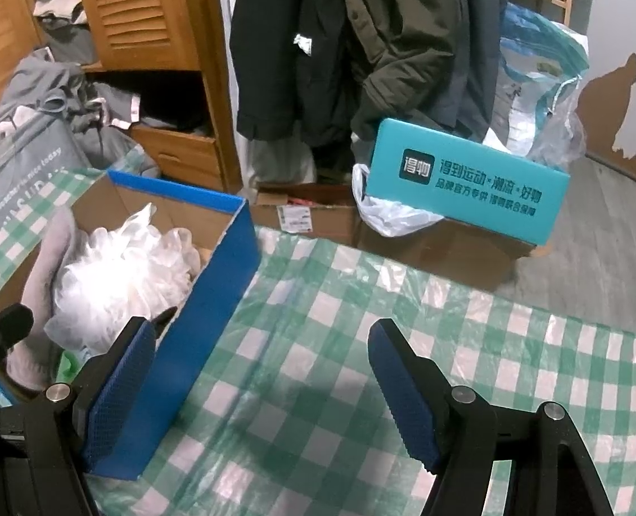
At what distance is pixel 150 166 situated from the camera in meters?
0.970

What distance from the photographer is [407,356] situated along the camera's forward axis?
0.314 ft

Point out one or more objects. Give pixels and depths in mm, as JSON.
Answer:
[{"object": "pouf", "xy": [124, 275], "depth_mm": 300}]

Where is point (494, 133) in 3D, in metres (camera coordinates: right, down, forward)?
(0.302, -0.197, 0.499)

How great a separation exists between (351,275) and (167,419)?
0.259m

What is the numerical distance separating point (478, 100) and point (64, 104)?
2.576 ft

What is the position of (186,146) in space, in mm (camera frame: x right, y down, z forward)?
(-371, -319, 905)

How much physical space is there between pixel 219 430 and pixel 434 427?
0.285 meters

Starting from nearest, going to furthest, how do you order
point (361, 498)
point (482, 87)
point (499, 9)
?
point (361, 498) → point (499, 9) → point (482, 87)

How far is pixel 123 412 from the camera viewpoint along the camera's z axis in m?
0.079

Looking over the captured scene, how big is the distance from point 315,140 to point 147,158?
62.9cm

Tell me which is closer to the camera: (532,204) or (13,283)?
(13,283)

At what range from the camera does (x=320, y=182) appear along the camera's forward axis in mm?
917

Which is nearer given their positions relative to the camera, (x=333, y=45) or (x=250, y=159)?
(x=333, y=45)

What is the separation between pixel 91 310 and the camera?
0.274m

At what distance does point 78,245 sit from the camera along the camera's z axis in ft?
0.921

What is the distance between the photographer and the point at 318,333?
1.209 ft

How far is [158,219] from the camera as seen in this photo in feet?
1.421
